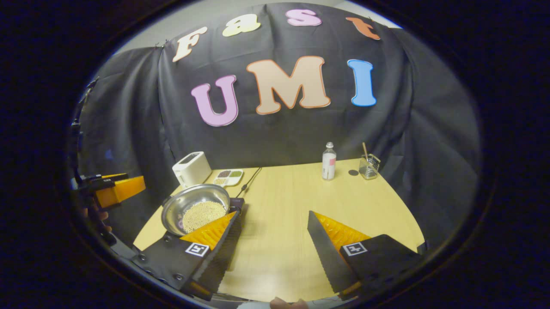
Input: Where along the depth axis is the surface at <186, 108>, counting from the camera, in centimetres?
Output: About 60.0 centimetres from the camera.
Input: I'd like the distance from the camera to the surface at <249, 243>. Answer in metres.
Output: I'd say 0.363 metres.
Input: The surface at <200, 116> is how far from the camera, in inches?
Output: About 24.7 inches.
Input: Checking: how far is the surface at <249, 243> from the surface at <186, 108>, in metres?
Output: approx 0.782 metres
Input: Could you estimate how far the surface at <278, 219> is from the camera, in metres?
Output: Approximately 0.452 metres.
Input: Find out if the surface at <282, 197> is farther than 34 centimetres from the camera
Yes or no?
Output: yes
